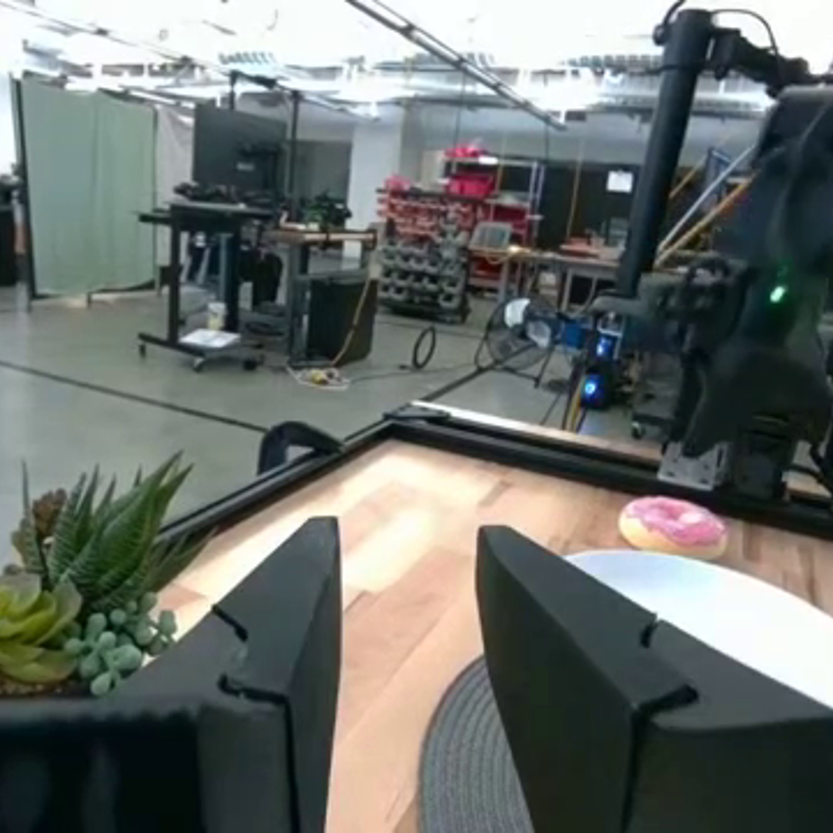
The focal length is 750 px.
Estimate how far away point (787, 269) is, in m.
0.491
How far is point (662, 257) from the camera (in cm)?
126.9
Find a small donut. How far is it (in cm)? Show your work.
Position in the image: (665, 524)
Edge pixels: (622, 518), (724, 535)
Size in pixels = √((724 - 622)² + (535 - 518)²) = 103 px
True size ≈ 8.4 cm
Distance = focal length × true size / size in pixels = 750 × 8.4 / 103 = 61.2 cm
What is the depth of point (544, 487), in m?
0.766
